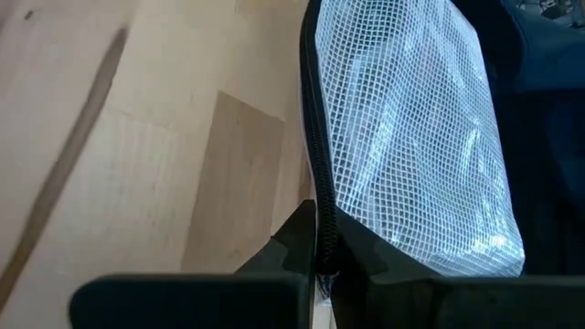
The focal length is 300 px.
Query: Is point column 168, row 132 nearer than 6 cm to the camera or not?
Result: no
Query: which is nearer, point column 436, row 132 or point column 300, row 213
Result: Point column 300, row 213 is nearer.
Query: What is the Euclidean distance between point column 122, row 50 and point column 168, row 132 in cm?
Result: Somewhere around 3.7 cm.
Query: Compared to point column 40, row 208, how much farther from the lens is point column 122, row 50 in cm?
Result: That's about 2.5 cm.
Query: how far away is point column 213, row 159 from the camera in this shot
(Unit: cm)
Result: Roughly 14.0 cm.
Query: How far from the camera would you say point column 101, row 18 is in cm?
Result: Maybe 11.7 cm.
